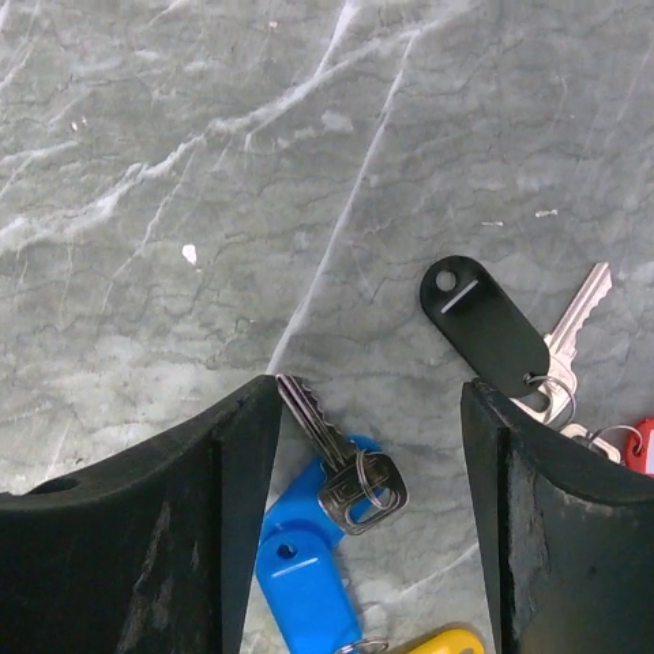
Is the black-tagged key narrow enough for fingers limited to a 5 cm opening? Answer yes or no.
yes
To get the black-tagged key to the horizontal middle of the wrist-camera image, which way does it need to be moved sideways?
left
